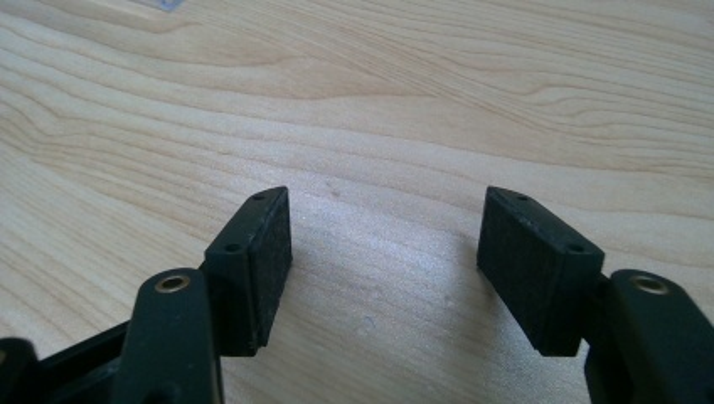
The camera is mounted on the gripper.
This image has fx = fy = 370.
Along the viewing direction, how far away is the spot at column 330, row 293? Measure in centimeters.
Around 10.6 centimeters.
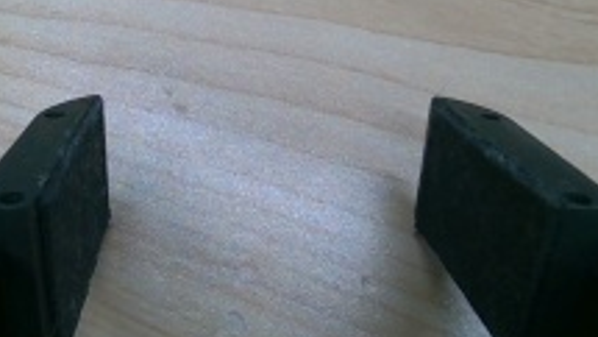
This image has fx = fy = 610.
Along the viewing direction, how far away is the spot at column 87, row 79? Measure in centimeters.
Around 11.8 centimeters.
